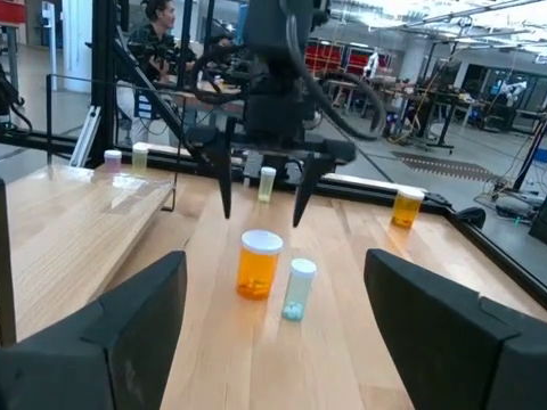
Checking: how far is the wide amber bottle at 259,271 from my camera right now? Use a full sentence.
The z-distance from the camera to the wide amber bottle at 259,271 is 39.8 centimetres.

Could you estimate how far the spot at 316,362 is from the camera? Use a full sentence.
The camera sees the spot at 316,362 at a depth of 33.7 centimetres.

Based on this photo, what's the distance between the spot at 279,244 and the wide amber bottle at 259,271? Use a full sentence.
The real-world distance between the spot at 279,244 and the wide amber bottle at 259,271 is approximately 3.7 centimetres.

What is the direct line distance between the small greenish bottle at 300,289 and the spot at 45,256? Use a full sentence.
The distance separating the small greenish bottle at 300,289 and the spot at 45,256 is roughly 24.7 centimetres.

